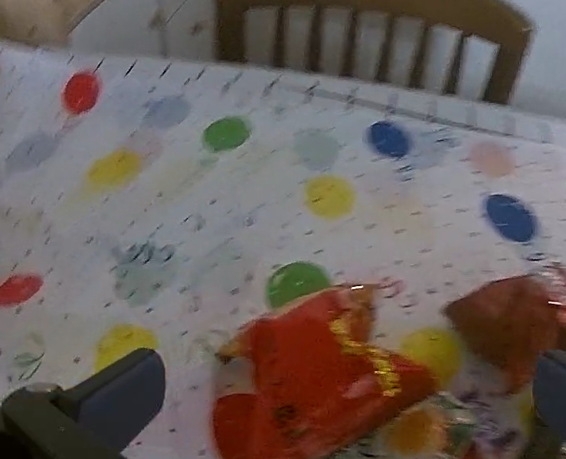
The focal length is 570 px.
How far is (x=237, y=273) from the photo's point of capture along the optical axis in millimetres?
378

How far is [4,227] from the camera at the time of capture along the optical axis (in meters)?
0.40

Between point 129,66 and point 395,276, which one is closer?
point 395,276

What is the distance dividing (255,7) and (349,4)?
0.13 meters

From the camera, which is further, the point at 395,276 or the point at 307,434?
the point at 395,276

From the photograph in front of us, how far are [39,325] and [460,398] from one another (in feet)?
0.85

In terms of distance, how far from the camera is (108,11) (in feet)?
2.23

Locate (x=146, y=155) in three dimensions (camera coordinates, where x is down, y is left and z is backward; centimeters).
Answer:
(-6.0, 11.3, -46.1)

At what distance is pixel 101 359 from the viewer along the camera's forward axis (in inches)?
12.80

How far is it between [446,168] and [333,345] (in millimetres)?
243

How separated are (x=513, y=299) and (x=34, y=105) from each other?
44.1 cm

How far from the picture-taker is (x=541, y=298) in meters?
0.30

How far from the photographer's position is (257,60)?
86.0 centimetres

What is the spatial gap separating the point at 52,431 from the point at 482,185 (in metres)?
0.42

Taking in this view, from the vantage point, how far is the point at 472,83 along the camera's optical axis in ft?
2.70

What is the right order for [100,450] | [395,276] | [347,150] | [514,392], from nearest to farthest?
[100,450] → [514,392] → [395,276] → [347,150]

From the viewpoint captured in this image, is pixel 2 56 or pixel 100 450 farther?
pixel 2 56

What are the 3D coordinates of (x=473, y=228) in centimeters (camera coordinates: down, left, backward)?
(-0.1, -14.3, -41.4)

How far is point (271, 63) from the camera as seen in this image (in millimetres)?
850

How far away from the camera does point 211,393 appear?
310mm

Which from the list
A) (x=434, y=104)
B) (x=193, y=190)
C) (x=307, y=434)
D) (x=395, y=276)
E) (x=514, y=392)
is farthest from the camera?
(x=434, y=104)

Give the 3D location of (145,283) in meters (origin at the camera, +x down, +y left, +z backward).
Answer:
(0.035, 0.091, -0.369)

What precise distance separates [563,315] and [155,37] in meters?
0.76
